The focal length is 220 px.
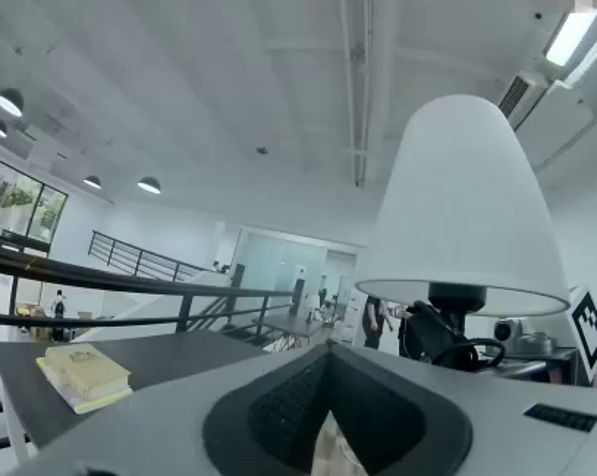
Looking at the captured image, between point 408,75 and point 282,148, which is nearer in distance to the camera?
point 408,75

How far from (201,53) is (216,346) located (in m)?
3.432

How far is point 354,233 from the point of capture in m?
4.430

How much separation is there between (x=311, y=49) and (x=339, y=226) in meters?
3.187

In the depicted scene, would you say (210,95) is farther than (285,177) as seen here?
No

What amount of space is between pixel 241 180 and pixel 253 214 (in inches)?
34.34

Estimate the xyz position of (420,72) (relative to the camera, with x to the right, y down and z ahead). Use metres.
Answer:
(1.258, -1.806, 1.831)

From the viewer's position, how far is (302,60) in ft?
7.403

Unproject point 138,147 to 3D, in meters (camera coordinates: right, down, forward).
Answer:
(-3.873, -2.141, 4.612)

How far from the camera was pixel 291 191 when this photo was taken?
4.788 metres

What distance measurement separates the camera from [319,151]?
4009 mm

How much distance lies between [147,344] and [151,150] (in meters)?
5.443

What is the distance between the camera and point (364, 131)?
9.266ft

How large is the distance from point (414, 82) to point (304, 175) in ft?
9.951

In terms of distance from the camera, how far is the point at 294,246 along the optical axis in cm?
556.1

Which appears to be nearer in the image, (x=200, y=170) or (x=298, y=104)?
(x=298, y=104)

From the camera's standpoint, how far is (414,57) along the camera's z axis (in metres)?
1.698

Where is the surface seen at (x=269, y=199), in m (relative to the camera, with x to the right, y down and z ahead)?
(-0.651, -0.838, 4.861)

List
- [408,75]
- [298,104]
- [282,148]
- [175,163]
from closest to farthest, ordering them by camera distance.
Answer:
[408,75] < [298,104] < [282,148] < [175,163]

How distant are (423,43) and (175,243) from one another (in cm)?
611.4

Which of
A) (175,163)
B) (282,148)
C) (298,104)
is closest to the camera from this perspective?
(298,104)

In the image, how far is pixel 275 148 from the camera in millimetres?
4291

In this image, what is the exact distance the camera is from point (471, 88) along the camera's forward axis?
1712 millimetres
